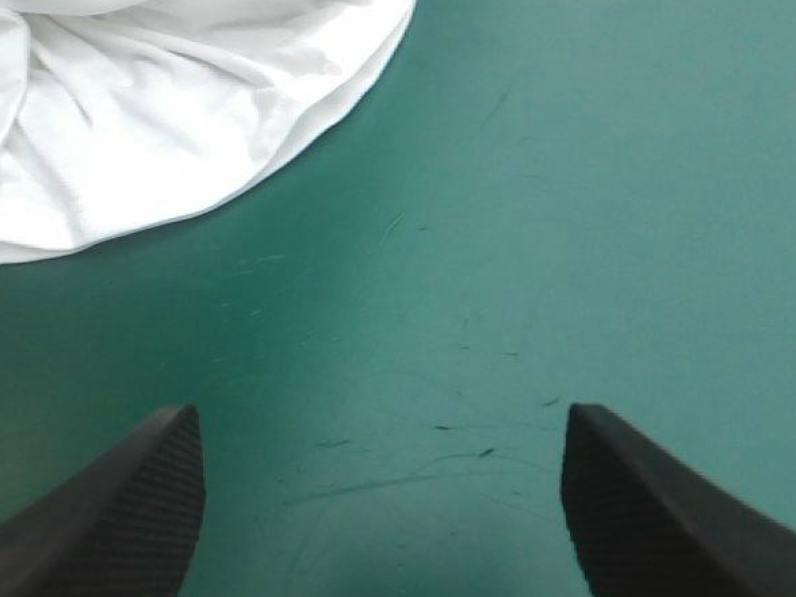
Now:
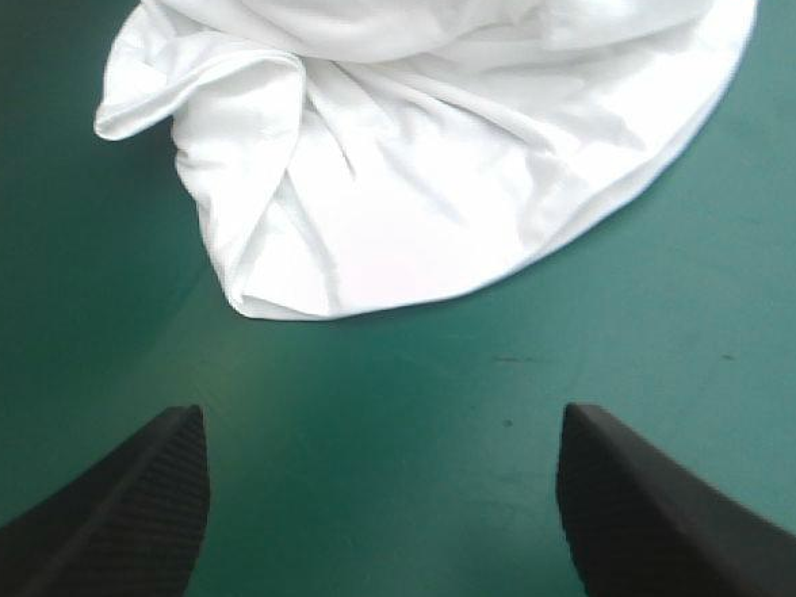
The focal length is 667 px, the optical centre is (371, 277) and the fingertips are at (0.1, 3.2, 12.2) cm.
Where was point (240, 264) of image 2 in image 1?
out of view
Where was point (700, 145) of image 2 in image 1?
[390, 73]
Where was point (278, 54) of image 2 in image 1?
out of view
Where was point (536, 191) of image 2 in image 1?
[261, 118]
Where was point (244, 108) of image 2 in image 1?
out of view
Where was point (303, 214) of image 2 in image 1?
[39, 160]
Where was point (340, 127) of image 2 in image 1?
[72, 82]
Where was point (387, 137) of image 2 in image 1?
[121, 87]
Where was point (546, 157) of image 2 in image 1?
[266, 90]
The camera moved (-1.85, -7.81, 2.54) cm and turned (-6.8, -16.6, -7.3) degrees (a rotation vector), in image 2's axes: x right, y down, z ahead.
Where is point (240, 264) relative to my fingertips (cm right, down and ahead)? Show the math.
Same point in image 1: out of view, so can't triangulate
Depth: about 31.2 cm
Right of the camera = (x - centre x) * depth / focal length = (240 - 371) * 31.2 / 667 = -6.1 cm
Down from the camera = (y - centre y) * depth / focal length = (264 - 277) * 31.2 / 667 = -0.6 cm
From the fingertips = (right, down, depth) - fingertips = (-6.1, -0.6, 31.2) - (0.1, 3.2, 12.2) = (-6.2, -3.8, 19.0) cm
Would the fingertips close on that exact spot? no
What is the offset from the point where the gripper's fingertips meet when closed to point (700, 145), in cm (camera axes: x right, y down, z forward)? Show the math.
Same point in image 1: (390, 73)
Lens distortion: small
Corrected for the turn = (390, 73) rotated by (6.8, 16.6, 7.3) degrees = (631, -15)
Disparity in y = -15 - 145 = -160 px
Pixels from centre = -15 - 277 = -292 px
Depth = (focal length * move down - pixels from centre * move ahead) / disparity = (667 * (-7.81) - (-292) * 2.54) / (-160) = (-5209.27 - (-741.68)) / (-160) = -4467.59 / (-160) = 27.9 cm
Right of the camera: about 13.6 cm
Down from the camera: about -5.5 cm
From the fingertips = (right, down, depth) - fingertips = (13.6, -5.5, 27.9) - (0.1, 3.2, 12.2) = (13.5, -8.7, 15.7) cm
Would the fingertips close on that exact spot? no
